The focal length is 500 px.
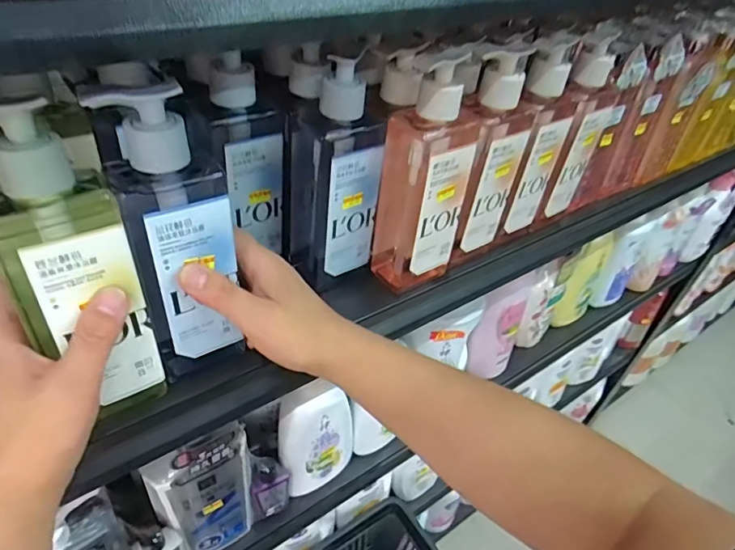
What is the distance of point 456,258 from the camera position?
530 mm

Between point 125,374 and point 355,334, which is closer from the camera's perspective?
point 125,374

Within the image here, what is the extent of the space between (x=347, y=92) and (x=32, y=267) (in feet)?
0.813

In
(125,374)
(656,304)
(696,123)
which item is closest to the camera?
(125,374)

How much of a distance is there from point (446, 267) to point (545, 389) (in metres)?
0.759

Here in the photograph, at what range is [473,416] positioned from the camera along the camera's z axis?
0.371m

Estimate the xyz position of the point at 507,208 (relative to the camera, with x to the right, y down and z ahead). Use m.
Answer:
(0.149, -0.071, 0.532)

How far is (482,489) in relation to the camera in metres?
0.371

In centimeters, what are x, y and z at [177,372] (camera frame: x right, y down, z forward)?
(-14.8, 7.6, 39.1)

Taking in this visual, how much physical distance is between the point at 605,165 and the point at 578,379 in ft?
2.575

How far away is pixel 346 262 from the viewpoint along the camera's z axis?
1.622 feet

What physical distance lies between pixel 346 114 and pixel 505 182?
181mm

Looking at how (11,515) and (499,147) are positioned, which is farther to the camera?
(499,147)

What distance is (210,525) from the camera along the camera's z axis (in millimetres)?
583

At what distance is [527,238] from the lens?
1.986 feet

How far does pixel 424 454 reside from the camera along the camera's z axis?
39.0 cm

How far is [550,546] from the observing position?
35.0 centimetres

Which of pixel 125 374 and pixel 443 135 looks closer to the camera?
pixel 125 374

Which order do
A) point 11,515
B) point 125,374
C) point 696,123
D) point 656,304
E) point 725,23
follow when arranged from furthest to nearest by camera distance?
point 656,304 > point 696,123 > point 725,23 > point 125,374 > point 11,515

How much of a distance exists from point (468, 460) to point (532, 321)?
53.3cm

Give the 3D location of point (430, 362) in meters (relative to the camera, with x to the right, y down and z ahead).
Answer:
(0.049, 0.068, 0.391)

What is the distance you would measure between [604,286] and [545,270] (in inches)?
11.28

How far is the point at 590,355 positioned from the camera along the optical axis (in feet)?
4.048
